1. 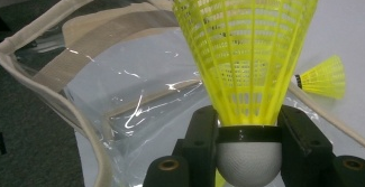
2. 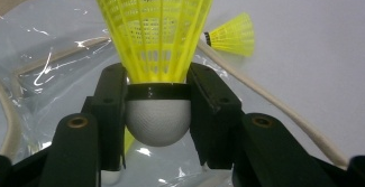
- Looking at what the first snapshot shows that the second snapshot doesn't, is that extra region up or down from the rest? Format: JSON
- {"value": "up"}
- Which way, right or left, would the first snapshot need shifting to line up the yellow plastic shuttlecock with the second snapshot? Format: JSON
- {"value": "left"}
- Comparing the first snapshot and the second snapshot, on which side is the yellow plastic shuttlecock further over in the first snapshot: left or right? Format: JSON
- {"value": "right"}
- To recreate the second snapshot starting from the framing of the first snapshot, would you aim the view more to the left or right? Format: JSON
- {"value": "right"}
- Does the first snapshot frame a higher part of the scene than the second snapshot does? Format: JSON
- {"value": "yes"}
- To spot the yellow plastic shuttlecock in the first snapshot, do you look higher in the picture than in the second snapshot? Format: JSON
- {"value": "no"}
